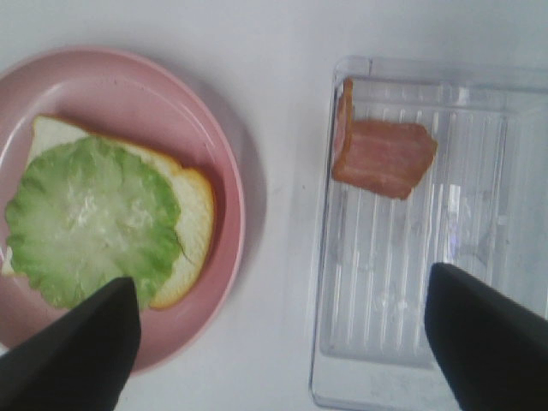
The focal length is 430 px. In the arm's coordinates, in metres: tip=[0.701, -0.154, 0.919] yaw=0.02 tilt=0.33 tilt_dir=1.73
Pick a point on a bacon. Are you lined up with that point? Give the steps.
Bacon: pixel (383, 157)
Going straight down, the gripper lands at: (279, 225)
Offset right in the picture: about 0.067 m
Offset up in the picture: about 0.047 m
Picture right, in the arm's axes = (cos(yaw), sin(yaw)) = (cos(0.02), sin(0.02)) = (1.000, 0.020)
Picture up, in the arm's axes = (-sin(yaw), cos(yaw)) = (-0.020, 1.000)
Move = offset right * picture right + offset up * picture up = 0.067 * (1.000, 0.020) + 0.047 * (-0.020, 1.000) = (0.066, 0.048) m
New position = tip + move = (0.701, -0.154) + (0.066, 0.048) = (0.767, -0.106) m
Length of the move = sqrt(0.066^2 + 0.048^2) = 0.082 m
Lined up (within 0.02 m)? 0.082 >= 0.02, so no
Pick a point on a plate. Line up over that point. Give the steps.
Plate: pixel (113, 92)
Going straight down, the gripper lands at: (279, 225)
Offset right in the picture: about -0.112 m
Offset up in the picture: about 0.089 m
Picture right, in the arm's axes = (cos(yaw), sin(yaw)) = (cos(0.02), sin(0.02)) = (1.000, 0.020)
Picture up, in the arm's axes = (-sin(yaw), cos(yaw)) = (-0.020, 1.000)
Move = offset right * picture right + offset up * picture up = -0.112 * (1.000, 0.020) + 0.089 * (-0.020, 1.000) = (-0.114, 0.087) m
New position = tip + move = (0.701, -0.154) + (-0.114, 0.087) = (0.587, -0.067) m
Length of the move = sqrt((-0.114)^2 + 0.087^2) = 0.143 m
Lined up to begin with (within 0.02 m)? 0.143 >= 0.02, so no
